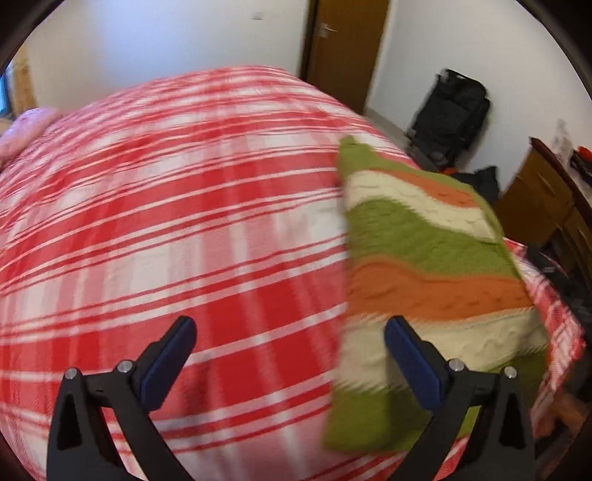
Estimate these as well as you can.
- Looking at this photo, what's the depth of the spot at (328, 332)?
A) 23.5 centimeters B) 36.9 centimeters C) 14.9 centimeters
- C
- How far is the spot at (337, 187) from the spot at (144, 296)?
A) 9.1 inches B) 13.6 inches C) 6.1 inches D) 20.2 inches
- A
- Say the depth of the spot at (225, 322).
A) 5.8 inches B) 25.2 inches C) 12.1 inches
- A
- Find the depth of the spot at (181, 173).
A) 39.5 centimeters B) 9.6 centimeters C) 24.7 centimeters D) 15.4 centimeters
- C
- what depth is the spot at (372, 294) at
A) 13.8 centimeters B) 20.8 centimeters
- A
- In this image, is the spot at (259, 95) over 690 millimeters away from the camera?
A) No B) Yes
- A
